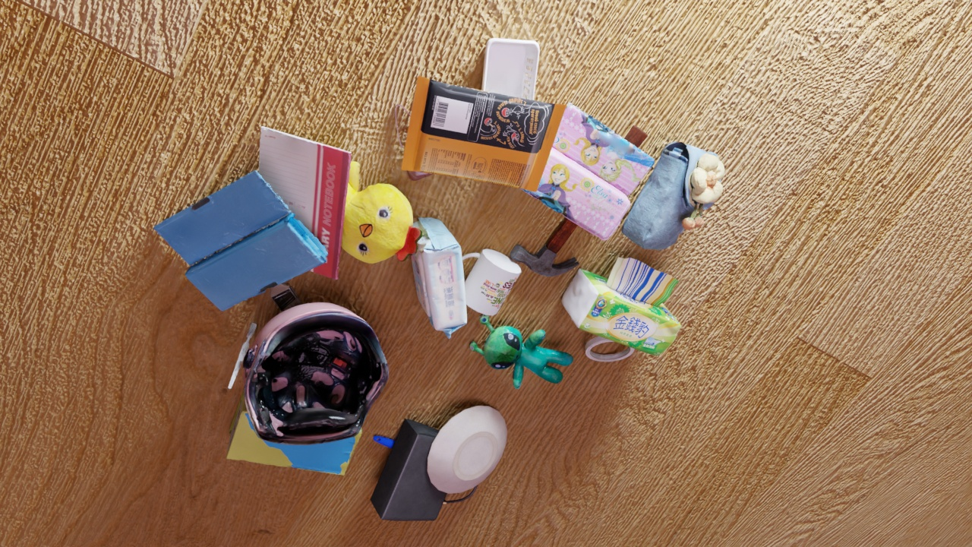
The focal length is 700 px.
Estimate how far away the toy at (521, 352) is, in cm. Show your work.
Endpoints: (480, 316), (556, 383)
Physical span: about 18.8 cm
Span in pixels = sqrt((556 - 480)^2 + (383 - 316)^2) = 101 px
Depth = focal length * physical span / span in pixels = 700 * 18.8 / 101 = 130.3 cm
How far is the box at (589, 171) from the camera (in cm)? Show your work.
Endpoints: (562, 115), (651, 168)
Physical span: about 16.9 cm
Span in pixels = sqrt((651 - 562)^2 + (168 - 115)^2) = 104 px
Depth = focal length * physical span / span in pixels = 700 * 16.9 / 104 = 113.7 cm
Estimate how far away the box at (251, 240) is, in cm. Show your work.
Endpoints: (185, 275), (294, 215)
Physical span: about 19.2 cm
Span in pixels = sqrt((294 - 185)^2 + (275 - 215)^2) = 124 px
Depth = focal length * physical span / span in pixels = 700 * 19.2 / 124 = 108.4 cm
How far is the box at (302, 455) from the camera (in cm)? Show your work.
Endpoints: (232, 428), (349, 462)
Physical span: about 22.3 cm
Span in pixels = sqrt((349 - 232)^2 + (462 - 428)^2) = 122 px
Depth = focal length * physical span / span in pixels = 700 * 22.3 / 122 = 128.0 cm
